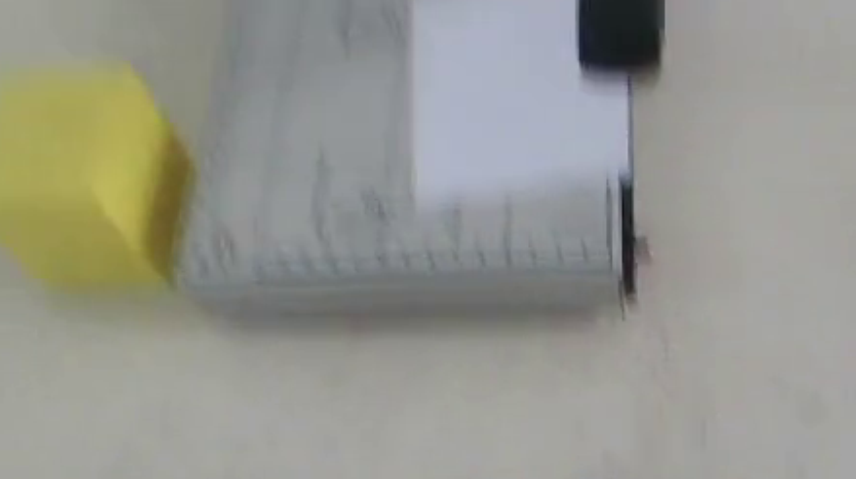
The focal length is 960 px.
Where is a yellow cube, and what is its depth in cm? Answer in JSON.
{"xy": [77, 180], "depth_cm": 38.6}
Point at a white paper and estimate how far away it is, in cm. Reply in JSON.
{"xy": [509, 117], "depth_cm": 40.3}
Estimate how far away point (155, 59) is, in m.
0.499
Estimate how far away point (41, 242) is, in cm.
40.4
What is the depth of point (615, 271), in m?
0.365
